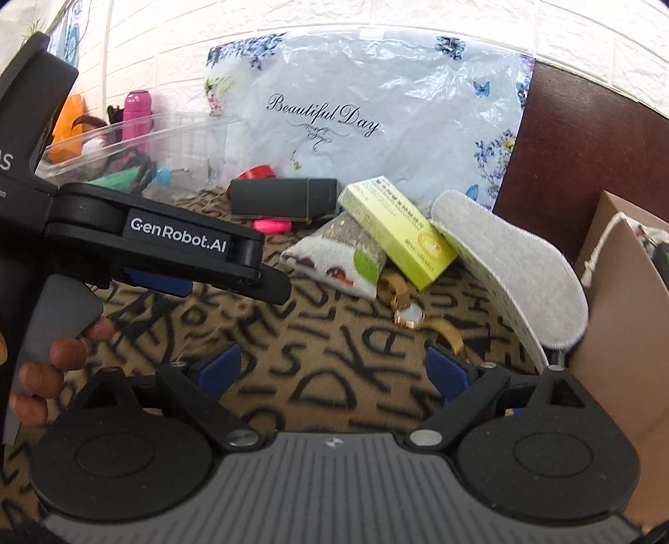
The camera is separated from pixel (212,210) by 37.7 cm.
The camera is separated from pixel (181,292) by 21.8 cm.
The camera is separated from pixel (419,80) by 28.2 cm.
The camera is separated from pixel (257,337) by 21.1 cm.
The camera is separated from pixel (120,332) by 19.6 cm.
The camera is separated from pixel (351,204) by 28.6 cm.
